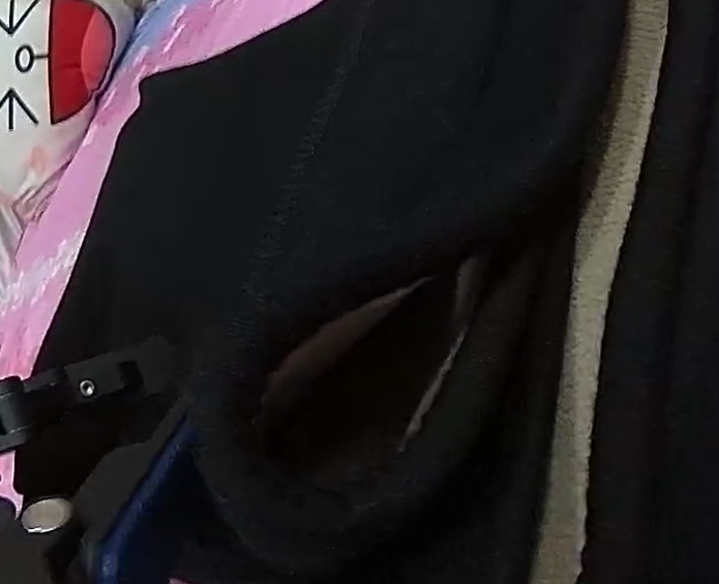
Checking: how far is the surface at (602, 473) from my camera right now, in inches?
That's 3.6 in.

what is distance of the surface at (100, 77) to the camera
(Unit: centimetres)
Maybe 86.0 cm.

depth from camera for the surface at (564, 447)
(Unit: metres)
0.098 m or so.

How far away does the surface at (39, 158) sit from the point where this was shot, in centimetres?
That's 83.7 cm.

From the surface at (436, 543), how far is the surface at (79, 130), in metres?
Roughly 0.914 m.

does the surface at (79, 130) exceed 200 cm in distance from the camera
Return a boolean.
False

